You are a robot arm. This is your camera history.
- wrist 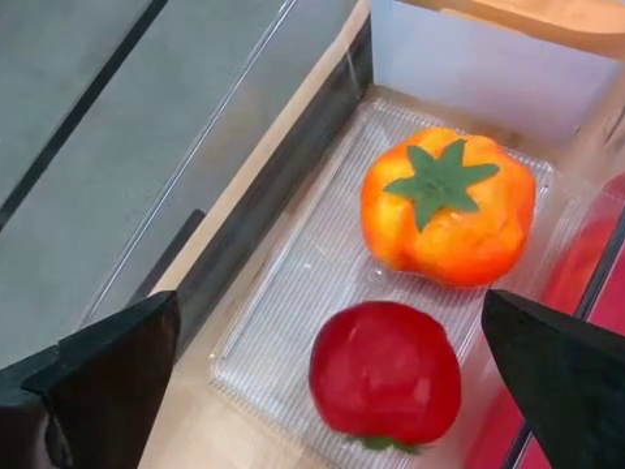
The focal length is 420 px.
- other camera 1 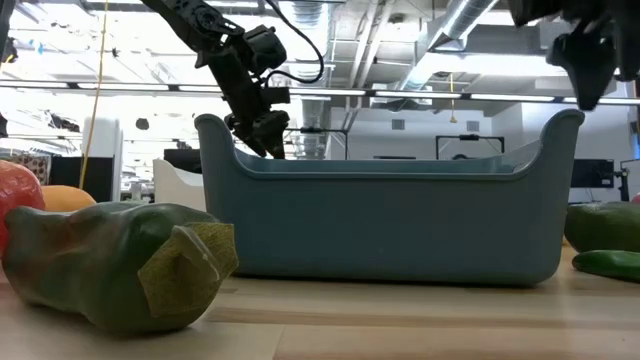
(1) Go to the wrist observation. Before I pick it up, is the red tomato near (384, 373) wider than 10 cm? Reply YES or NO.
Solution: NO.
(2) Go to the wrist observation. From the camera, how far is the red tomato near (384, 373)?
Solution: About 16.9 cm.
